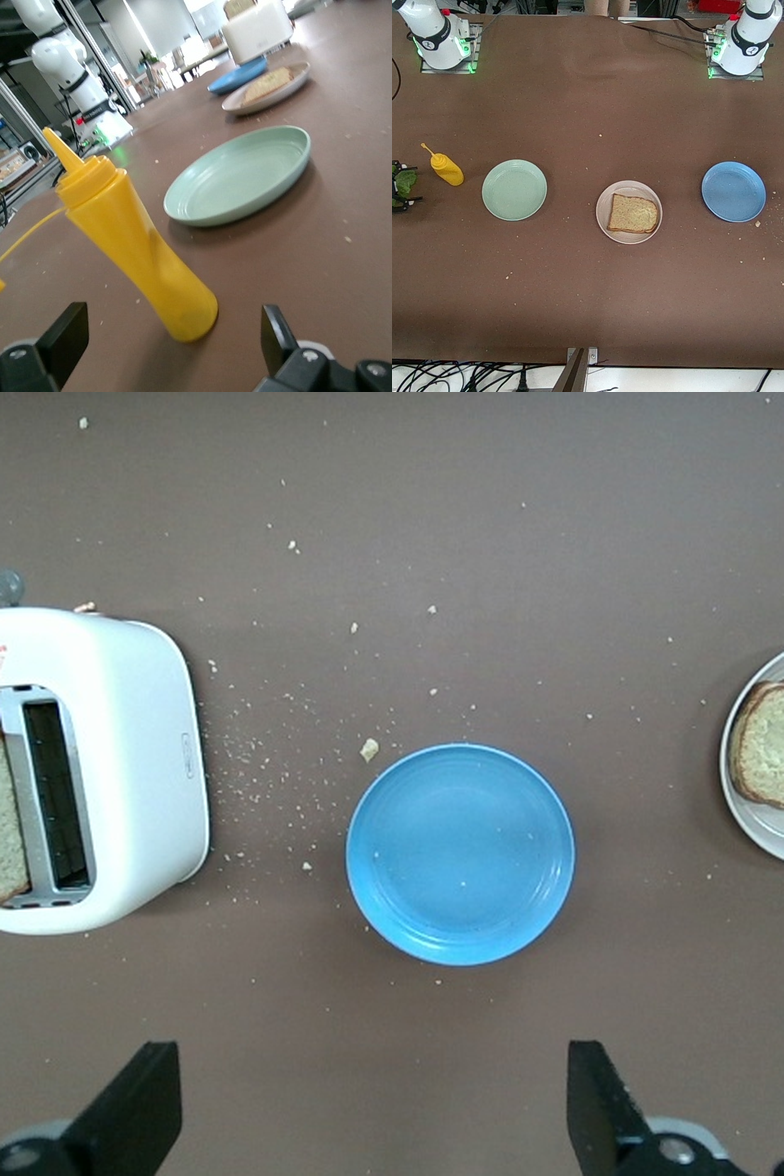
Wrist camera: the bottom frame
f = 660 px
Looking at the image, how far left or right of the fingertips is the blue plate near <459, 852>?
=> Around 1.8 inches right.
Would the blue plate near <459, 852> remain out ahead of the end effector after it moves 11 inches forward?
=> yep
